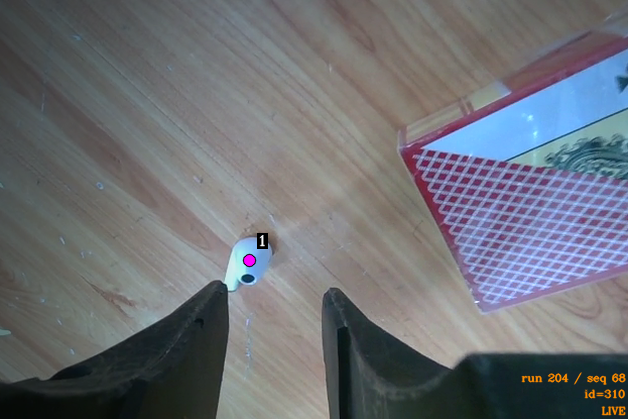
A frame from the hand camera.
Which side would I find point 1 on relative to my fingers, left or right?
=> For point 1, it's left.
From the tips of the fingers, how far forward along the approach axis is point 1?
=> About 1.9 cm, forward only.
